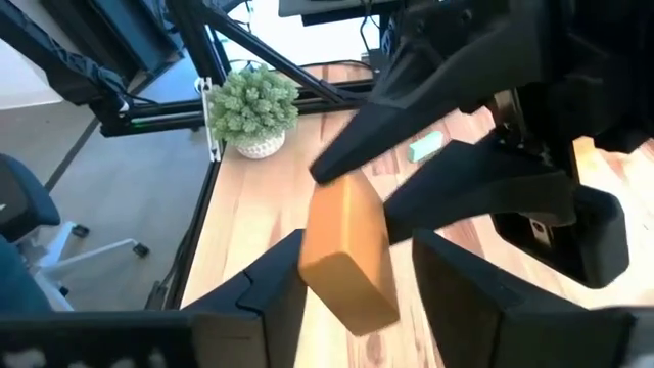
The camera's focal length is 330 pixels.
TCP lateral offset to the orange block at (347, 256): left by 0.007 m
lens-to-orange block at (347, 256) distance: 0.079 m
